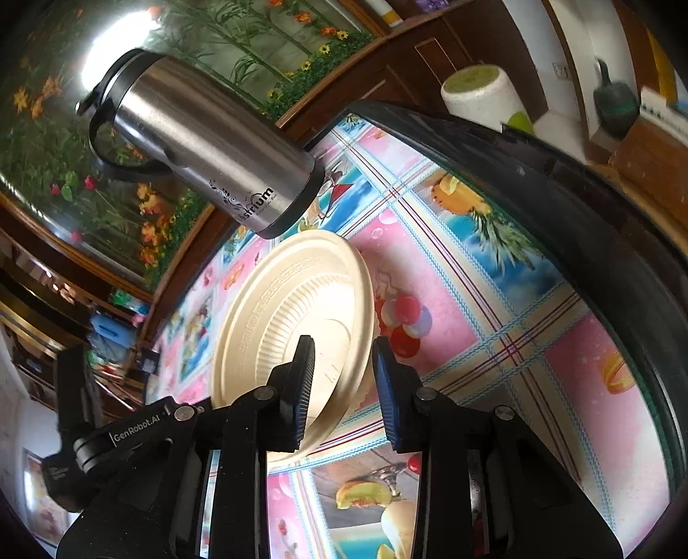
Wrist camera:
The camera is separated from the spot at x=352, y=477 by 0.116 meters.
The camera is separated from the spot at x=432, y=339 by 0.128 meters.
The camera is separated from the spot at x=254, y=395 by 0.080 meters.
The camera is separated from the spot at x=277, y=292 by 0.201 meters.
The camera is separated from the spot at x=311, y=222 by 0.272 meters.
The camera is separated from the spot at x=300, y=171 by 0.276 meters.
